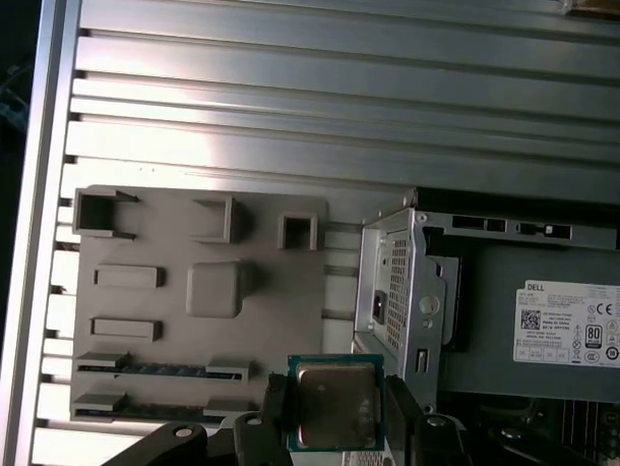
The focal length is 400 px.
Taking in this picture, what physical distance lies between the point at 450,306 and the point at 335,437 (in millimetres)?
84

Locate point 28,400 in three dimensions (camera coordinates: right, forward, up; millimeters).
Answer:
(-254, 356, -151)

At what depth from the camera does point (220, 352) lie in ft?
1.163

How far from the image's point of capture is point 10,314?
1.172 feet

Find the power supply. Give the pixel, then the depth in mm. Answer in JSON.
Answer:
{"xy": [553, 334], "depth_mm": 208}

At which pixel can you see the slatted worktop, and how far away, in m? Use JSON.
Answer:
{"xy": [339, 90], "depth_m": 0.375}

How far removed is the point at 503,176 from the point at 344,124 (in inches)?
6.15

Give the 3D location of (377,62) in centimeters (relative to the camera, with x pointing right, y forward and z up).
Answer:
(6.3, 37.7, 15.9)

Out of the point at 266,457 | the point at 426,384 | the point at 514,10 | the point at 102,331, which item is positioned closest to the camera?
the point at 266,457

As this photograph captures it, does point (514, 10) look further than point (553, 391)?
Yes

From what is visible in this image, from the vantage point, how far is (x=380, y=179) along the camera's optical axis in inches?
14.62

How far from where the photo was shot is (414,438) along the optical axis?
0.107 metres

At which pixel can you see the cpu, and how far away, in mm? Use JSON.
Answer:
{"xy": [334, 403], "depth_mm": 152}

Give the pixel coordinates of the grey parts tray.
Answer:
[187, 293]

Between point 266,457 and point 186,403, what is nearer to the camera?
point 266,457

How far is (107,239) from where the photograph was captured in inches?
14.00

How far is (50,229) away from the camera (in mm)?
364

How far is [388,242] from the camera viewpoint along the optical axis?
0.319 m

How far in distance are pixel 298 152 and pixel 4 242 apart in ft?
3.959

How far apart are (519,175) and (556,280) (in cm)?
19.4

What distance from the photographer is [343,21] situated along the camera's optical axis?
37.8 centimetres
